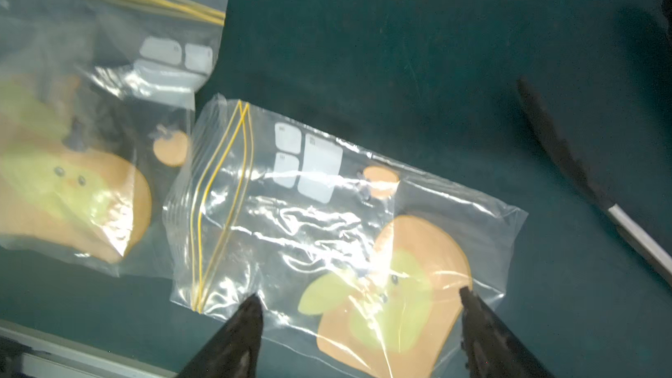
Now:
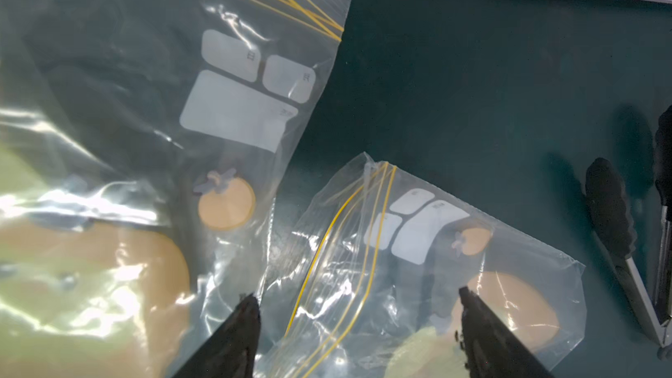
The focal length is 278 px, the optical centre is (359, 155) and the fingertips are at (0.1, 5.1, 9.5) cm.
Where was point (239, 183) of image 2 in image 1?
[179, 134]
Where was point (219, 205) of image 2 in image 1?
[167, 148]
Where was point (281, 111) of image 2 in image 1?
[190, 79]
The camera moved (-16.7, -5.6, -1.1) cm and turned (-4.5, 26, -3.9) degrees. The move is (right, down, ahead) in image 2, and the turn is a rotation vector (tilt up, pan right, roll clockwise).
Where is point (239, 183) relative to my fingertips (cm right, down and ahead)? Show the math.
In image 1: (179, 134)
Lens distortion: small
Corrected for the turn = (179, 134) rotated by (4.5, -26, 3.9) degrees = (-104, 65)
Disparity in x = -104 - 239 = -343 px
Pixels from centre = -104 - 359 = -463 px
Depth = (focal length * move right - pixels from centre * move ahead) / disparity = (278 * (-16.7) - (-463) * (-1.1)) / (-343) = (-4642.6 - 509.3) / (-343) = -5151.9 / (-343) = 15.0 cm
Right of the camera = (x - centre x) * depth / focal length = (239 - 359) * 15.0 / 278 = -6.5 cm
Down from the camera = (y - centre y) * depth / focal length = (183 - 155) * 15.0 / 278 = 1.5 cm
From the fingertips = (right, down, depth) - fingertips = (-6.5, 1.5, 15.0) - (0.1, 5.1, 9.5) = (-6.6, -3.6, 5.5) cm
If I closed now, would that point be between the fingertips? no
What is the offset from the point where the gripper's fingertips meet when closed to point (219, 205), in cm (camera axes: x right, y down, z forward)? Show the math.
In image 1: (167, 148)
Lens distortion: small
Corrected for the turn = (167, 148) rotated by (4.5, -26, 3.9) degrees = (-136, 85)
Disparity in x = -136 - 219 = -355 px
Pixels from centre = -136 - 359 = -495 px
Depth = (focal length * move right - pixels from centre * move ahead) / disparity = (278 * (-16.7) - (-495) * (-1.1)) / (-355) = (-4642.6 - 544.5) / (-355) = -5187.1 / (-355) = 14.6 cm
Right of the camera ≈ -7.4 cm
Down from the camera ≈ 2.4 cm
From the fingertips = (right, down, depth) - fingertips = (-7.4, 2.4, 14.6) - (0.1, 5.1, 9.5) = (-7.5, -2.7, 5.1) cm
If I closed now, would that point be between the fingertips? no
